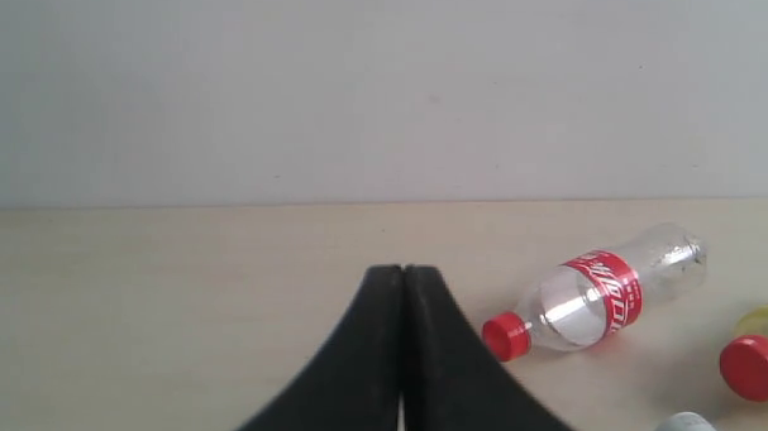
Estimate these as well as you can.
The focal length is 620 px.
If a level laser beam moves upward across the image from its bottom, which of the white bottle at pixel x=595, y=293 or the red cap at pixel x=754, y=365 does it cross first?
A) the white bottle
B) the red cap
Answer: B)
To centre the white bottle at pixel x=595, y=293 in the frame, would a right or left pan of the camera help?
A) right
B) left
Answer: A)
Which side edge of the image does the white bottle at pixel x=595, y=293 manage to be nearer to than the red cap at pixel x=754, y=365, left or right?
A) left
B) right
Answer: A)
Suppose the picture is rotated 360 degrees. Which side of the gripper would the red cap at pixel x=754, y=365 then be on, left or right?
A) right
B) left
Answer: A)
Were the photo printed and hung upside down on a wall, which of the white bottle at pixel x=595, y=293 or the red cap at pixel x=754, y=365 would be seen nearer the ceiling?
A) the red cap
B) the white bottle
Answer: A)
